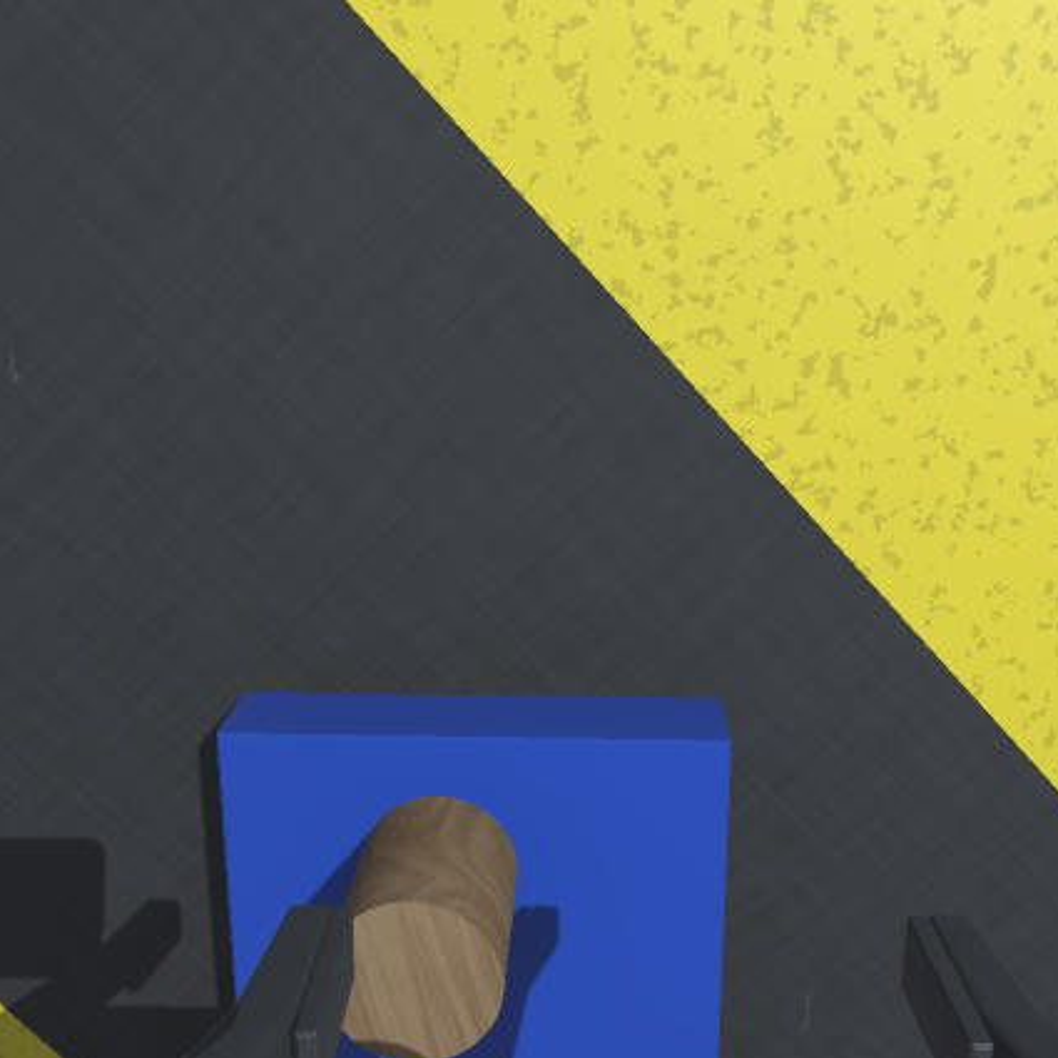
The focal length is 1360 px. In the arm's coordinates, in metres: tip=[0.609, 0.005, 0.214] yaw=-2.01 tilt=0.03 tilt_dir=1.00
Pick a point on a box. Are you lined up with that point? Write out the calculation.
Box: at (581, 952)
Going straight down, the gripper lands at: (613, 600)
Offset right in the image ~ -0.006 m
Offset up in the image ~ -0.070 m
Image right, in the arm's axes = (cos(yaw), sin(yaw)) = (cos(-2.01), sin(-2.01)) = (-0.425, -0.905)
Image up, in the arm's axes = (-sin(yaw), cos(yaw)) = (0.905, -0.425)
Move = offset right * image right + offset up * image up = -0.006 * (-0.425, -0.905) + (-0.070) * (0.905, -0.425) = (-0.061, 0.035) m
Goal = tip + move = (0.609, 0.005) + (-0.061, 0.035) = (0.548, 0.040) m
Distance to move = sqrt((-0.061)**2 + 0.035**2) = 0.070 m
Lined up (within 0.02 m)? 0.070 >= 0.02, so no
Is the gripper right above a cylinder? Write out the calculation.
Cylinder: at (429, 929)
Going straight down, the gripper lands at: (613, 600)
Offset right in the image ~ -0.033 m
Offset up in the image ~ -0.041 m
Image right, in the arm's axes = (cos(yaw), sin(yaw)) = (cos(-2.01), sin(-2.01)) = (-0.425, -0.905)
Image up, in the arm's axes = (-sin(yaw), cos(yaw)) = (0.905, -0.425)
Move = offset right * image right + offset up * image up = -0.033 * (-0.425, -0.905) + (-0.041) * (0.905, -0.425) = (-0.023, 0.047) m
Goal = tip + move = (0.609, 0.005) + (-0.023, 0.047) = (0.586, 0.052) m
Distance to move = sqrt((-0.023)**2 + 0.047**2) = 0.052 m
Lined up (within 0.02 m)? 0.052 >= 0.02, so no
